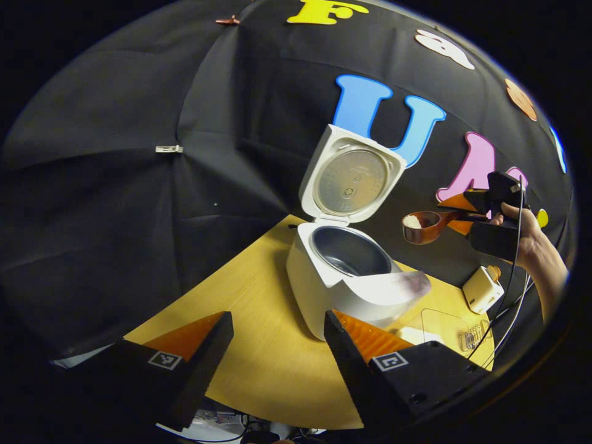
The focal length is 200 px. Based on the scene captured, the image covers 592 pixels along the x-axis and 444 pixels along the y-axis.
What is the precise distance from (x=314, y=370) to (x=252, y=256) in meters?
0.361

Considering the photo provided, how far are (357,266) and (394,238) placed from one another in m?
0.273

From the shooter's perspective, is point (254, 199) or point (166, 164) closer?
point (166, 164)

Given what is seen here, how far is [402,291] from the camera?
10.67 inches

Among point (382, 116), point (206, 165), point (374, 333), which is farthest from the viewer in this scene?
point (206, 165)

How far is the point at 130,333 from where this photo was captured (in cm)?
18.5

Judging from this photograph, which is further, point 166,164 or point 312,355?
point 166,164

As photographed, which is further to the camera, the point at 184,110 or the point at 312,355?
the point at 184,110

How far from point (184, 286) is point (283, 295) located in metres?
0.573

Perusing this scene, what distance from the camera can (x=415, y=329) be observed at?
0.386 meters

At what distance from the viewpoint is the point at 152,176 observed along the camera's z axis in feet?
1.591

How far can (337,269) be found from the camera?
0.342 m

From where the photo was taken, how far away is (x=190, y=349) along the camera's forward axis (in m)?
0.074

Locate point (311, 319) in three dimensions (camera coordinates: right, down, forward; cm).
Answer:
(3.2, 20.1, 32.1)

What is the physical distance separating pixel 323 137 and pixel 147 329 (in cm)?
53.2

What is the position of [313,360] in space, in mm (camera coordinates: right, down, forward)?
(39, 286, 277)

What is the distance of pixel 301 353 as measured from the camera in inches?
11.28

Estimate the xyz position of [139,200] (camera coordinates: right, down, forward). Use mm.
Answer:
(-485, -84, 471)

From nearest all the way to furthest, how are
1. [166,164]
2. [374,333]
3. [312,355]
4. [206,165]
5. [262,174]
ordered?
[374,333] < [312,355] < [166,164] < [206,165] < [262,174]

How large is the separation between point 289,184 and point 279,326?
1.766ft

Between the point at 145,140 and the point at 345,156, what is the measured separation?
21.97 inches

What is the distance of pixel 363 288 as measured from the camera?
255 millimetres

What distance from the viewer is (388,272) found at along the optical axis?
15.24 inches
